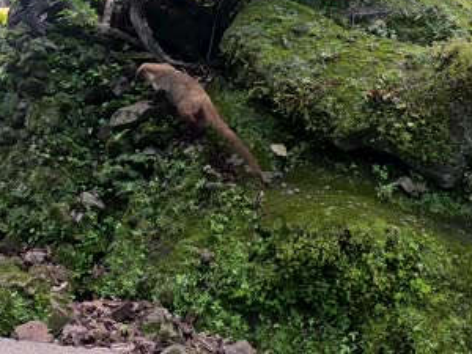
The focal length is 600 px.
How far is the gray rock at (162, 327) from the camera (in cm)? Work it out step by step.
Endpoints: (140, 328), (179, 329)
Physical span ≈ 26.3 cm
Span in the image = √((179 − 140)² + (329 − 328)²) = 39 px
Distance = focal length × physical span / span in the image = 600 × 26.3 / 39 = 404.6 cm
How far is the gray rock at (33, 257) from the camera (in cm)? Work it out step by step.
Endpoints: (22, 255), (47, 255)
Physical span ≈ 20.6 cm
Span in the image = 47 − 22 = 25 px
Distance = focal length × physical span / span in the image = 600 × 20.6 / 25 = 494.4 cm
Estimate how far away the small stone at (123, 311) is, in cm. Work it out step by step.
Endpoints: (112, 319), (134, 303)
Physical span ≈ 19.5 cm
Span in the image = √((134 − 112)² + (319 − 303)²) = 27 px
Distance = focal length × physical span / span in the image = 600 × 19.5 / 27 = 433.3 cm
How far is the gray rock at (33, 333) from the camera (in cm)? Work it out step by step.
Endpoints: (13, 333), (53, 337)
Physical span ≈ 26.7 cm
Span in the image = √((53 − 13)² + (337 − 333)²) = 40 px
Distance = focal length × physical span / span in the image = 600 × 26.7 / 40 = 400.5 cm
